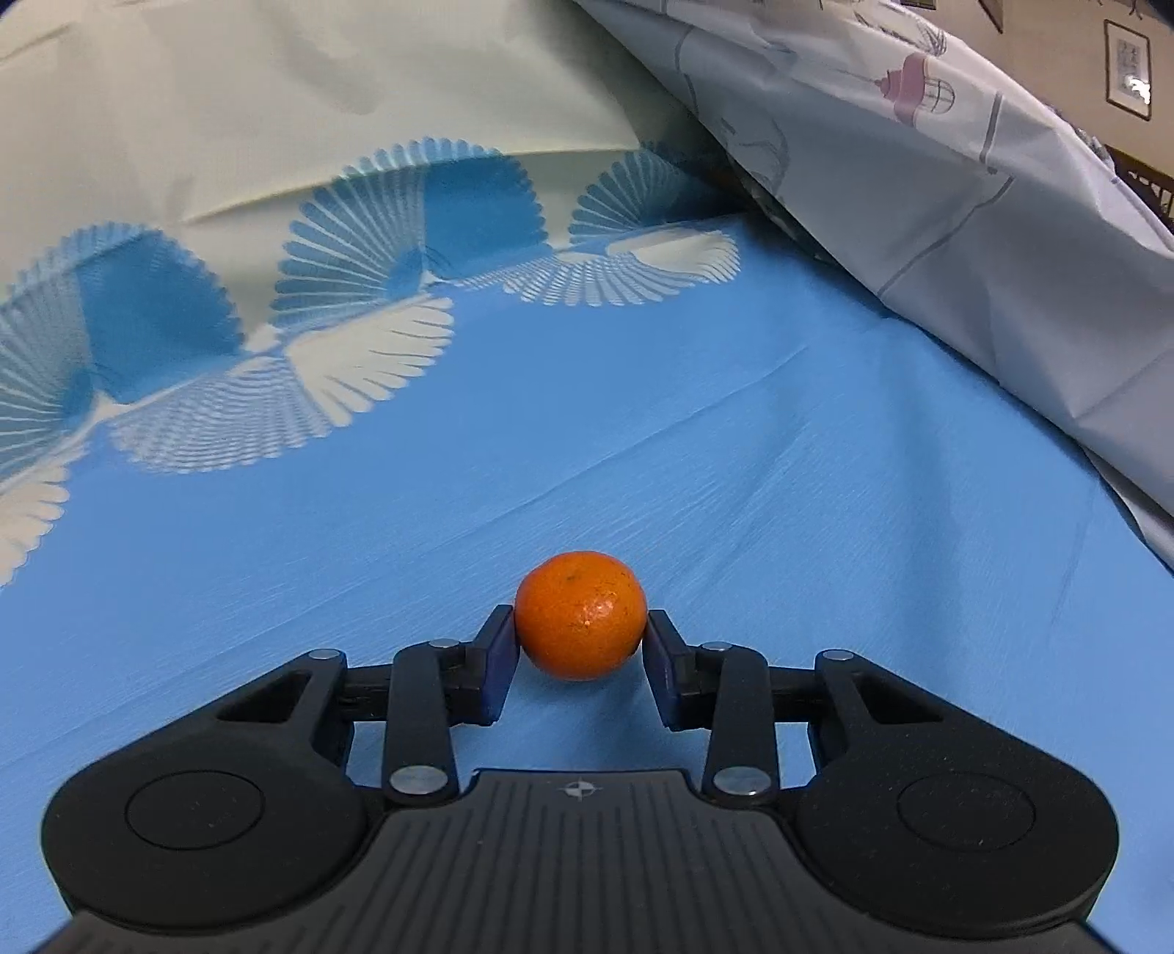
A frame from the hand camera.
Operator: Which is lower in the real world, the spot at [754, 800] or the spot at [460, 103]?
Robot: The spot at [754, 800].
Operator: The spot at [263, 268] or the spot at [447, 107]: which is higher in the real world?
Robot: The spot at [447, 107].
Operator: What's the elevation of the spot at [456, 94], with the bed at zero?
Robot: 16.1 centimetres.
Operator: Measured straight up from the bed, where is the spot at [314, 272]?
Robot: 3.9 centimetres.
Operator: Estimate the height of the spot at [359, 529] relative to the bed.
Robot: 0.0 centimetres.
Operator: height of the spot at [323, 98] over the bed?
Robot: 17.9 centimetres.
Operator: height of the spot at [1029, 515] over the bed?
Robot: 0.0 centimetres.
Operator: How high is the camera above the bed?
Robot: 16.0 centimetres.
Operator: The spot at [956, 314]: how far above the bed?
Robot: 2.7 centimetres.
